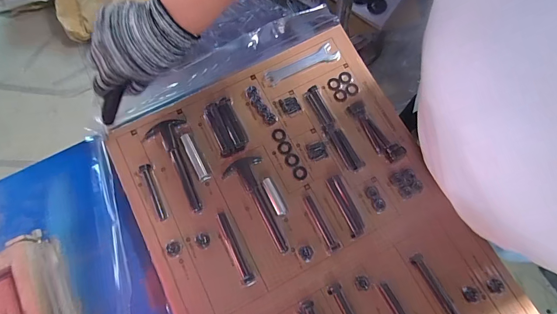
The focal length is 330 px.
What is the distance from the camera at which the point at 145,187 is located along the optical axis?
1.511 feet

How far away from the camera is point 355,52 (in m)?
0.509

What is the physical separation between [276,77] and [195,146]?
15.5 cm

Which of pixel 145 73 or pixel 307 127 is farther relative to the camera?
pixel 307 127

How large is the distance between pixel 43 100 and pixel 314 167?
1.809m

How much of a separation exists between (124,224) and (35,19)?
1.977 m

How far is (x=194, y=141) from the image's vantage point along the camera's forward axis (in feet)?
1.553

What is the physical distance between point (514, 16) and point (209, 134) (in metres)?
0.365

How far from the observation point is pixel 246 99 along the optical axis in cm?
48.9

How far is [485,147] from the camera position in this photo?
267 mm

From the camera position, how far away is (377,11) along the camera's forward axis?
4.301ft

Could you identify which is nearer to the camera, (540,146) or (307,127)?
(540,146)

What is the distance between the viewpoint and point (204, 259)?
1.426 ft

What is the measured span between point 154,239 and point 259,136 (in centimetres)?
19.4

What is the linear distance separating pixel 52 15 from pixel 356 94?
6.680 feet

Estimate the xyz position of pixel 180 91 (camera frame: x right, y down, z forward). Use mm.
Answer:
(-144, -96, 490)

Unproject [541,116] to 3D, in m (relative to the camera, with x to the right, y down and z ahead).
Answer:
(0.180, -0.028, 0.223)

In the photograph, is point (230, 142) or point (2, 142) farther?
point (2, 142)

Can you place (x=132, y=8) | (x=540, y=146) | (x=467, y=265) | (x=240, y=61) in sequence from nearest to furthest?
(x=540, y=146)
(x=132, y=8)
(x=467, y=265)
(x=240, y=61)

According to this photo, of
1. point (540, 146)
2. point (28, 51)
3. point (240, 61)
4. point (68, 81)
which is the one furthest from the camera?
point (28, 51)

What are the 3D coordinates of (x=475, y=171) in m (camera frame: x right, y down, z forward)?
(0.171, 0.013, 0.285)

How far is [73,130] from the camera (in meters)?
1.756

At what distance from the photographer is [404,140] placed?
47.1cm
